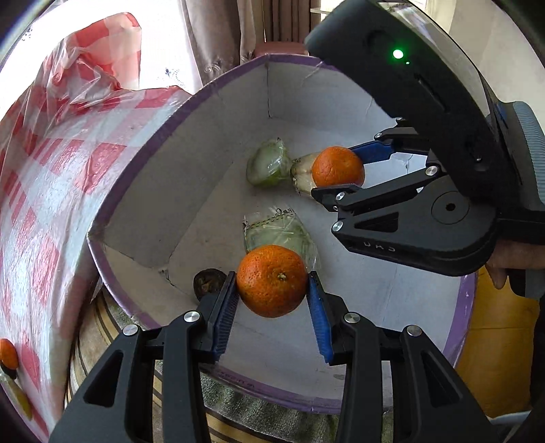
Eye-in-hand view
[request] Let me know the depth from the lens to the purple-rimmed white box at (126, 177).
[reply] 0.127 m
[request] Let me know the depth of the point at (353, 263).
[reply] 0.206 m
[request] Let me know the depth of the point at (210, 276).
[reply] 0.183 m
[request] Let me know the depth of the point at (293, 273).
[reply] 0.105 m
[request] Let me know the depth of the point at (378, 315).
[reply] 0.181 m
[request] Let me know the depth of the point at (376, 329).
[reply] 0.067 m
